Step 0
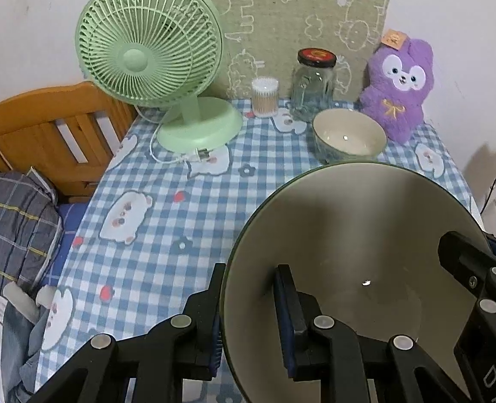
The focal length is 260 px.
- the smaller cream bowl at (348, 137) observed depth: 17.0 inches
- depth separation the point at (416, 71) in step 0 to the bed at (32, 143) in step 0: 10.4 inches
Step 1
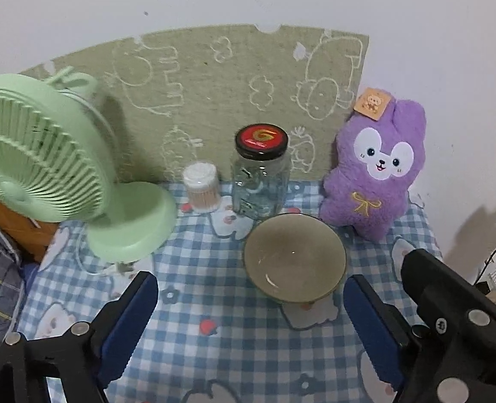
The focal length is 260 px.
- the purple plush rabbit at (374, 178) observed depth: 13.3 inches
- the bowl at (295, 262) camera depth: 13.6 inches
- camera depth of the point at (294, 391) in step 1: 9.9 inches
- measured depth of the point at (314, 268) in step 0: 5.4 inches
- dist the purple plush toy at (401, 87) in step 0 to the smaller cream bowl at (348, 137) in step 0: 6.1 inches
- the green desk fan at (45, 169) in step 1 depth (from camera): 7.2 inches
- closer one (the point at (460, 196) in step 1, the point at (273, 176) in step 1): the point at (273, 176) in step 1
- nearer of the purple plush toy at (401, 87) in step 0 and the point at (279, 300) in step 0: the point at (279, 300) in step 0
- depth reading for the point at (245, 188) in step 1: 14.7 inches
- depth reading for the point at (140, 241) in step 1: 15.2 inches
